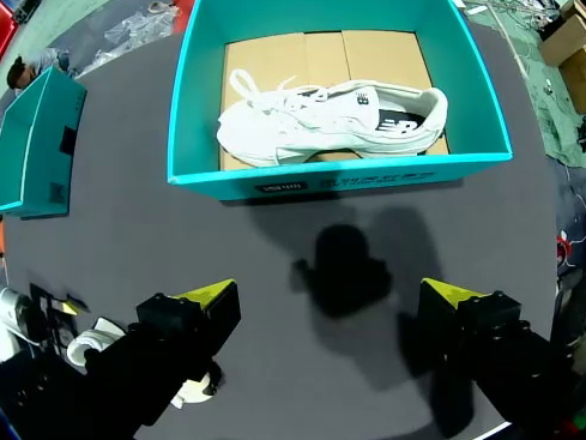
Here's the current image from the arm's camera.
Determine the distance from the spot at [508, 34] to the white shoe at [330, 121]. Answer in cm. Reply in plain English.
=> ~218.2 centimeters
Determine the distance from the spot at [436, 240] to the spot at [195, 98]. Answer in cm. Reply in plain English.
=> ~38.7 centimeters
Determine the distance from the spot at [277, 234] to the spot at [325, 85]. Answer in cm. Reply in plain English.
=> ~23.6 centimeters
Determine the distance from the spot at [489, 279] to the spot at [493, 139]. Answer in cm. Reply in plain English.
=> ~24.3 centimeters
